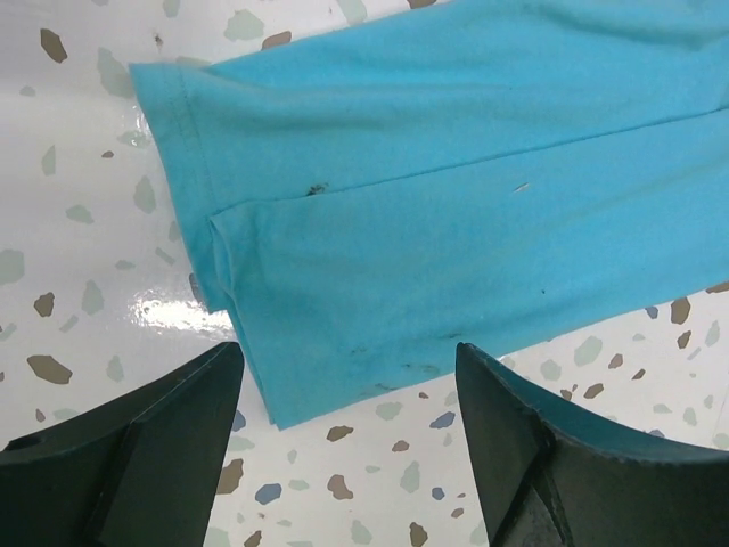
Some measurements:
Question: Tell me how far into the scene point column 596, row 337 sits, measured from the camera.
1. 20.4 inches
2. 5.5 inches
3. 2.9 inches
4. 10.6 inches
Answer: 4. 10.6 inches

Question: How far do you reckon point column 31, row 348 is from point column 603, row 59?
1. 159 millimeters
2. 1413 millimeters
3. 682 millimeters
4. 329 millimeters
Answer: 4. 329 millimeters

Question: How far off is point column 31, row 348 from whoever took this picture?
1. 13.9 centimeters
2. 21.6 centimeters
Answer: 2. 21.6 centimeters

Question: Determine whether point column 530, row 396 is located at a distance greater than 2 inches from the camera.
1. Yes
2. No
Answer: 1. Yes

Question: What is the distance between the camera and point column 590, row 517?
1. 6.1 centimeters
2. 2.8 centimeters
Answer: 1. 6.1 centimeters

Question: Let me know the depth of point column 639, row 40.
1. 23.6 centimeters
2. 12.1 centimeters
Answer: 1. 23.6 centimeters

